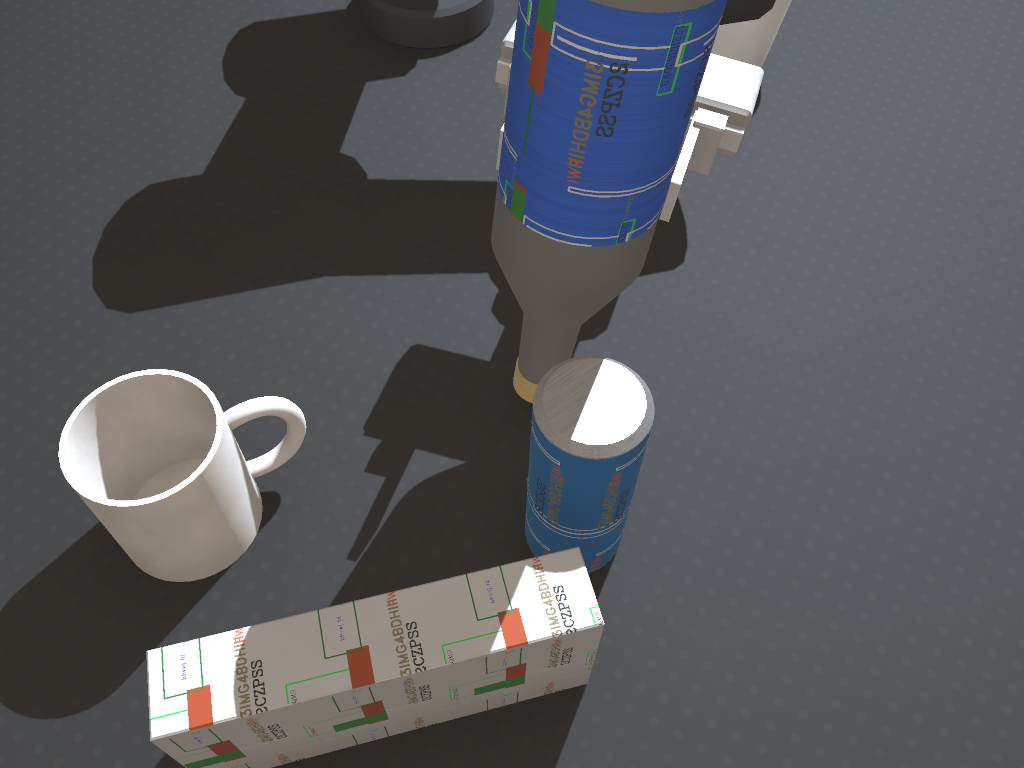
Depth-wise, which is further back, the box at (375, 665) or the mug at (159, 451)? the mug
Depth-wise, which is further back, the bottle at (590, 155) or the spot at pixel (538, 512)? the spot at pixel (538, 512)
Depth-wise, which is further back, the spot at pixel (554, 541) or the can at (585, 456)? the spot at pixel (554, 541)
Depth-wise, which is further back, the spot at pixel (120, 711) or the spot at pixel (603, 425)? the spot at pixel (120, 711)
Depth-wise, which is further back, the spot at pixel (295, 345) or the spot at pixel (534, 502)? the spot at pixel (295, 345)
